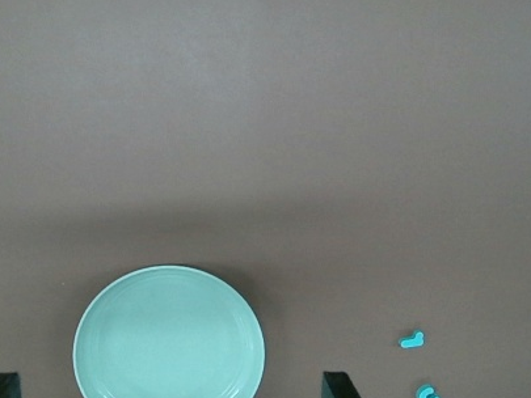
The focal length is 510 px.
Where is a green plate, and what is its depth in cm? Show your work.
Location: (169, 343)
Opposite edges: (74, 355), (264, 355)
Apparent size = 264 - 74 = 190 px
True size ≈ 19.8 cm
Depth = focal length * true size / apparent size = 510 * 19.8 / 190 = 53.1 cm
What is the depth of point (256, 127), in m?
0.518
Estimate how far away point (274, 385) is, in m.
0.560
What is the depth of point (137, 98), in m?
0.510
